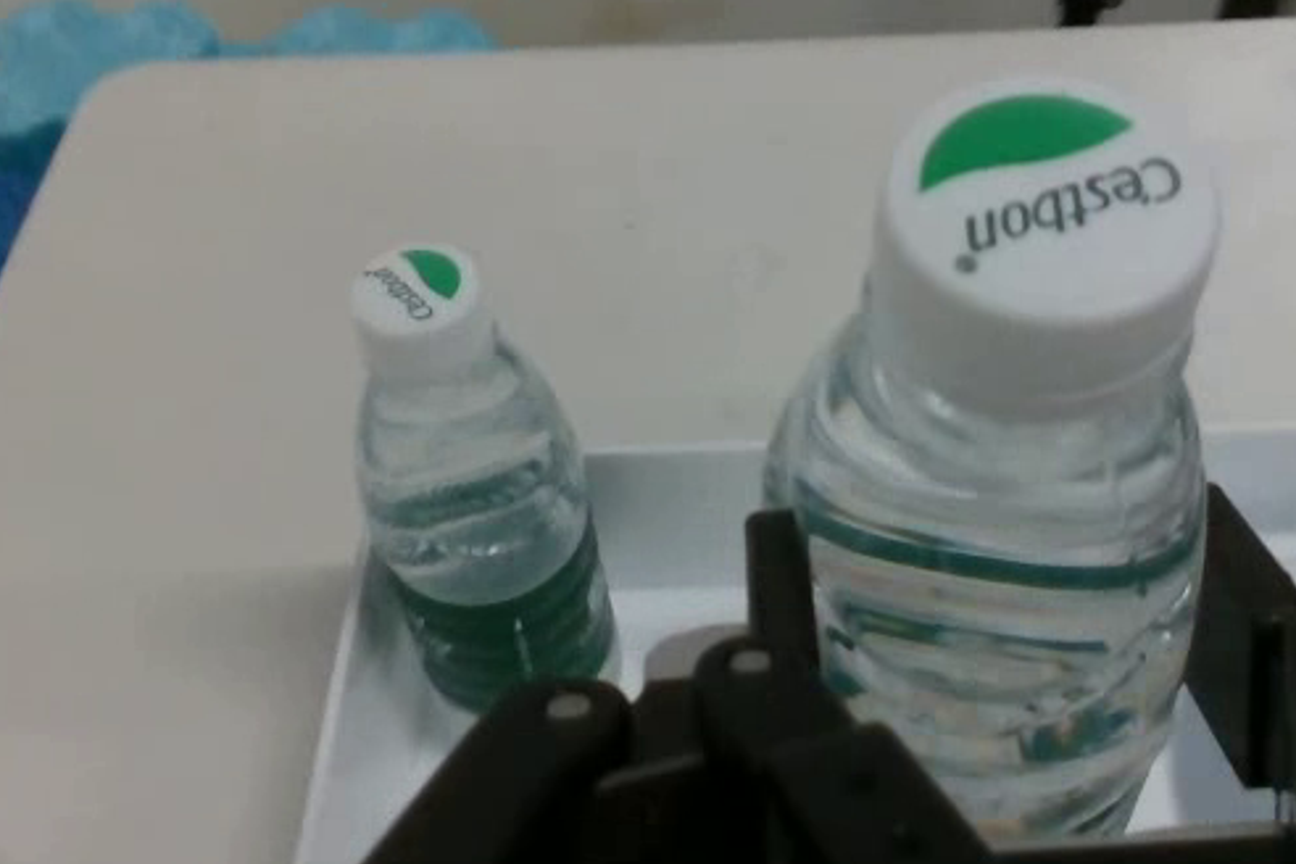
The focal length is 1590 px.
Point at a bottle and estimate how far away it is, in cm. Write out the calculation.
Pixel: (470, 464)
Edges: (361, 495), (581, 453)
Span in the image = sqrt((581 - 361)^2 + (495 - 453)^2) = 224 px
True span: about 5.7 cm
Depth = focal length * true span / span in the image = 1590 * 5.7 / 224 = 40.5 cm
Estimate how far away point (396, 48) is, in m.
0.84
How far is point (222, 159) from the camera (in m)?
0.71
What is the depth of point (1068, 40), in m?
0.72
